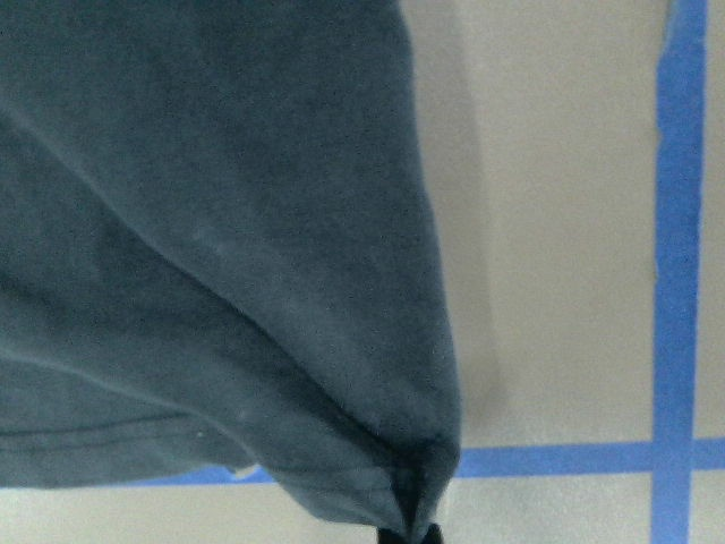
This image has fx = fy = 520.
- depth to the spot at (506,22) (cm): 11.4
- the spot at (239,523) z distance from camera (cm): 16.9
- camera depth of the spot at (503,298) (cm): 13.3
- lens-to-spot at (403,380) distance (cm): 12.8
- the spot at (577,173) z distance from camera (cm): 12.1
